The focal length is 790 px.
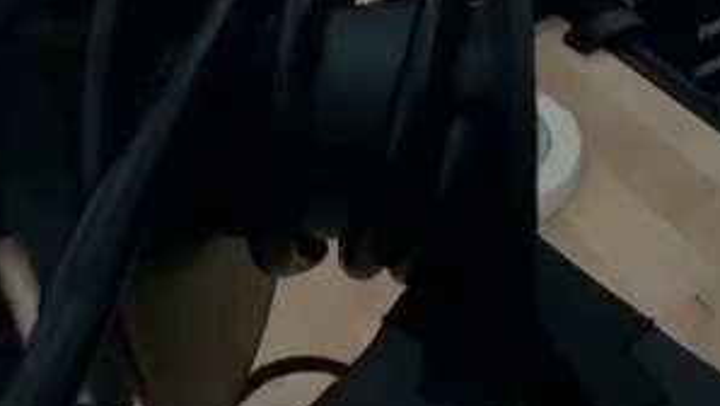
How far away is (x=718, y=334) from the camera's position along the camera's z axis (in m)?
0.355

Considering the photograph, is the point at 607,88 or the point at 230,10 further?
the point at 607,88

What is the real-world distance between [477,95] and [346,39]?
22 mm

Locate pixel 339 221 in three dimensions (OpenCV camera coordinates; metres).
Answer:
(-0.003, 0.002, 0.116)

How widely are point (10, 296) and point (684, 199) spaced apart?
34.4 centimetres

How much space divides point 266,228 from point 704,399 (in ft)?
0.235

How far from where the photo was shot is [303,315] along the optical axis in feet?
1.335

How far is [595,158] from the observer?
17.69 inches

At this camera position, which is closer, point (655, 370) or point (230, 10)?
point (655, 370)

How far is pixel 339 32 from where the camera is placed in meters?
0.112

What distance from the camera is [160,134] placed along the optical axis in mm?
99

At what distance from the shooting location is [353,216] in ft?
0.375

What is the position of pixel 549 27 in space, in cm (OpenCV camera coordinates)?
(13.9, -12.8, 55.2)

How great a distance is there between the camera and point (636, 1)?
58.3 cm

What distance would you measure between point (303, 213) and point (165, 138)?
0.025 m

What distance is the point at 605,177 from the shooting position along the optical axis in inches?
17.19

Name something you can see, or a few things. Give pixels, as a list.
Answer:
- thin cable [80, 310]

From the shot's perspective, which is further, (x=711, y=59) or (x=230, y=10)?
(x=711, y=59)
